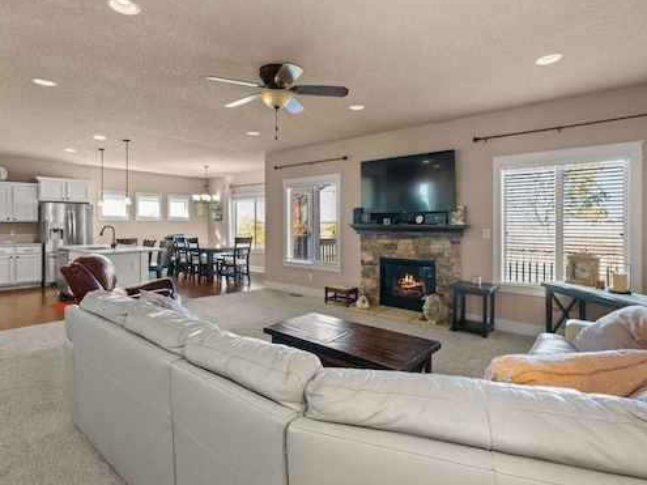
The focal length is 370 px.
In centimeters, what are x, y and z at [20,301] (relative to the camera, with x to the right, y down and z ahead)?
(-501, 97, 585)

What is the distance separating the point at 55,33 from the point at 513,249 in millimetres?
5028

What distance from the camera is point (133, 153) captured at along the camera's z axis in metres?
6.99

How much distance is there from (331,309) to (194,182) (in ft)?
23.1

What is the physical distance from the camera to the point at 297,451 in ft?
3.43

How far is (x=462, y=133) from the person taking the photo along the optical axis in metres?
4.94

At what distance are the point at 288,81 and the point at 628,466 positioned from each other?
9.85 ft

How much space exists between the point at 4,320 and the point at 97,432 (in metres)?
4.00

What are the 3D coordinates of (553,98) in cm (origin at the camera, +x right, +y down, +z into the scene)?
(254, -160, 420)

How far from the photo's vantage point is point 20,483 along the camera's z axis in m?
1.84

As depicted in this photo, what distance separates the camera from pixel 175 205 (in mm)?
10337

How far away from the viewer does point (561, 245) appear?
4.36m

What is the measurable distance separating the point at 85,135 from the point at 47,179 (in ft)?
9.25

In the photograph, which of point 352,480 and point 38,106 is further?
point 38,106

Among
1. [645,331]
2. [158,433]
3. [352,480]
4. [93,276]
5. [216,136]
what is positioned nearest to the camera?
[352,480]

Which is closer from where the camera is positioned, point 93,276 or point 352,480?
point 352,480

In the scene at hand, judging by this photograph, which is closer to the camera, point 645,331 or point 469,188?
point 645,331

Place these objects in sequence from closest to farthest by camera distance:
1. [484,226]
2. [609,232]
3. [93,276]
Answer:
[93,276] < [609,232] < [484,226]

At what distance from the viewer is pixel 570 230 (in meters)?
4.29

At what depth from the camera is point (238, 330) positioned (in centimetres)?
456

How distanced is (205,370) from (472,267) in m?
4.30

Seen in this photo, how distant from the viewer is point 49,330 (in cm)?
432

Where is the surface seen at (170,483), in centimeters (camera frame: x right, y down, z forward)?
(-63, 97, 150)
